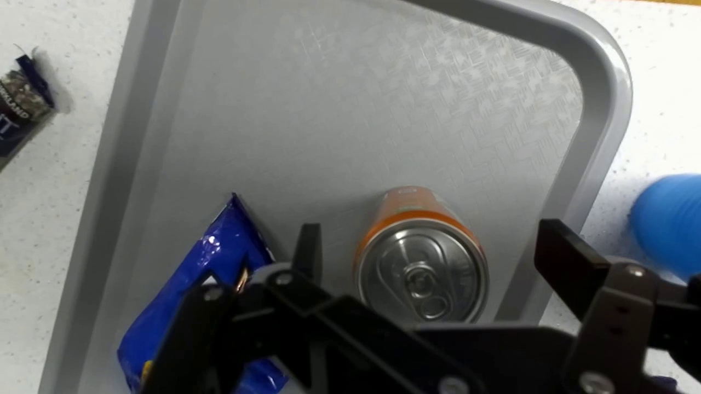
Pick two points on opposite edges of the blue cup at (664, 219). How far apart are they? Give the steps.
Physical span ≈ 5.5 cm
Opposite edges: (664, 177), (664, 269)
Span in the image = 269 − 177 = 92 px
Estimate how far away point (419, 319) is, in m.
0.163
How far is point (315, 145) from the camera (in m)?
0.264
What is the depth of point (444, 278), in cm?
16.0
